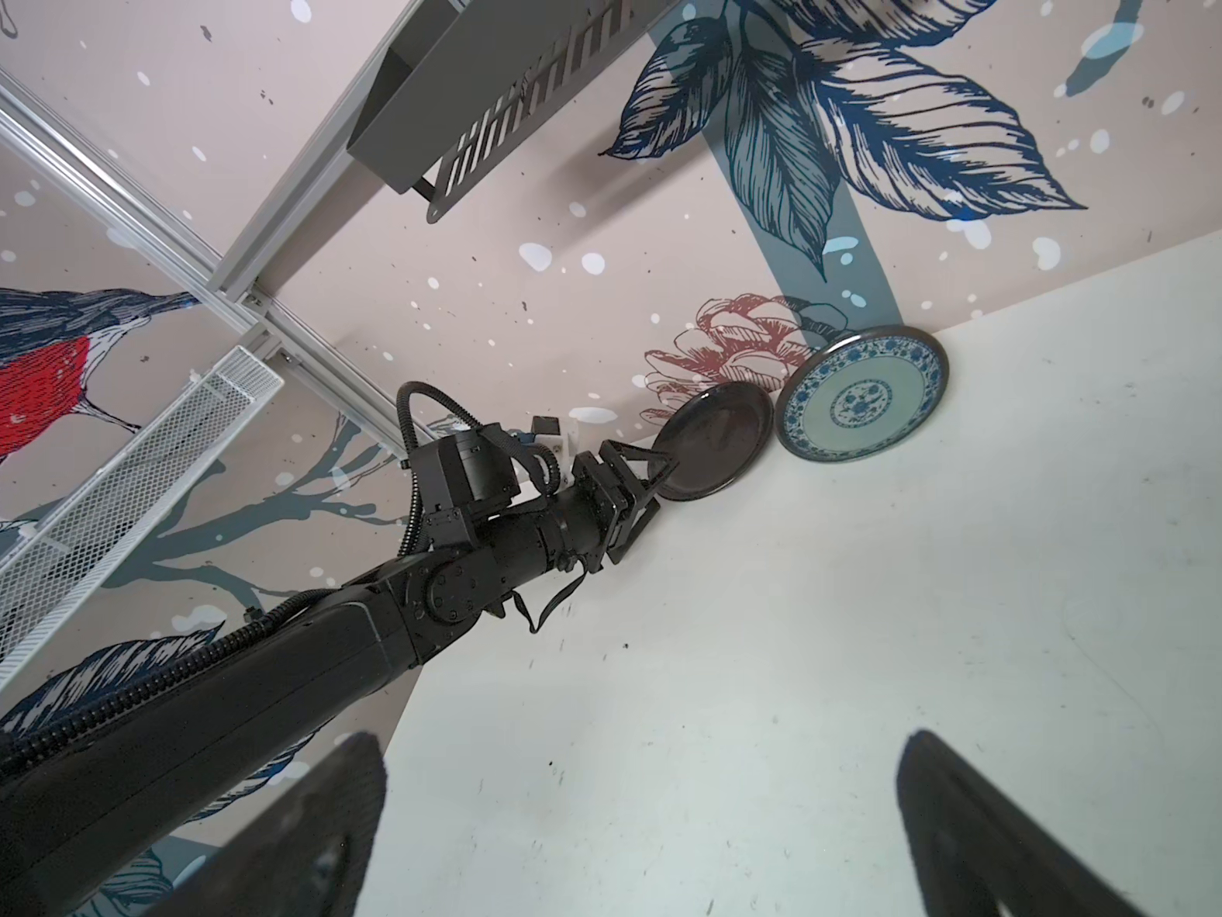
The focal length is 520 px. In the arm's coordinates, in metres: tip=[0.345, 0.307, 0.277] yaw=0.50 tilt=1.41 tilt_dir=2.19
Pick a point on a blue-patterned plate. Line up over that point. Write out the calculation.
Blue-patterned plate: at (860, 404)
Going straight down, the gripper lands: below the picture
Error right in the picture ~ 0.070 m
Error up in the picture ~ 0.353 m
Picture right, in the arm's axes = (cos(yaw), sin(yaw)) = (cos(0.50), sin(0.50)) = (0.878, 0.479)
Picture up, in the arm's axes = (-sin(yaw), cos(yaw)) = (-0.479, 0.878)
Move = error right * picture right + error up * picture up = 0.070 * (0.878, 0.479) + 0.353 * (-0.479, 0.878) = (-0.108, 0.343) m
Goal = tip + move = (0.345, 0.307) + (-0.108, 0.343) = (0.237, 0.650) m
Distance to move = sqrt((-0.108)**2 + 0.343**2) = 0.360 m
Lined up to begin with (within 0.02 m)? 0.360 >= 0.02, so no
